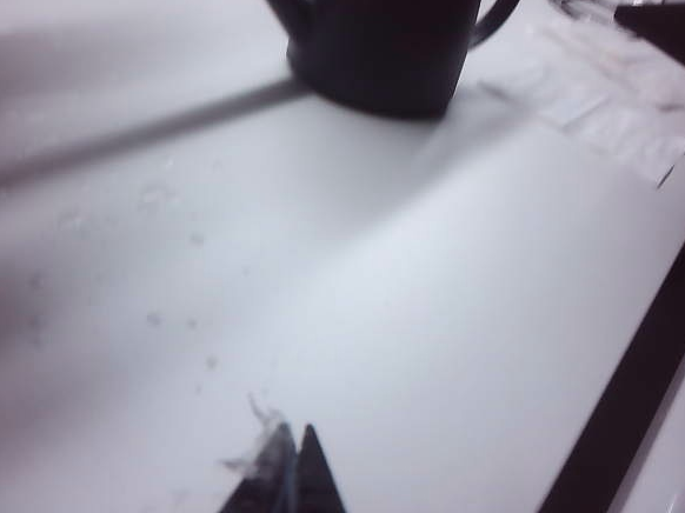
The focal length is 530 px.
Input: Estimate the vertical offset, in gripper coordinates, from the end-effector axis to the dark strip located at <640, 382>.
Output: Down: 12.3 centimeters.
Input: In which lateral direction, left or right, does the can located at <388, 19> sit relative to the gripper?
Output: Right.
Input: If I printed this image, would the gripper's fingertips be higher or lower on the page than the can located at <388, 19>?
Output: Lower.
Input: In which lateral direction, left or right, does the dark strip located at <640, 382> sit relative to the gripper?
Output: Right.
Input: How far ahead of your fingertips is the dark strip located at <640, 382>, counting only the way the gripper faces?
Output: Roughly 14.1 centimeters.
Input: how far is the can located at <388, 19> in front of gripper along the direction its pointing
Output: Roughly 33.1 centimeters.
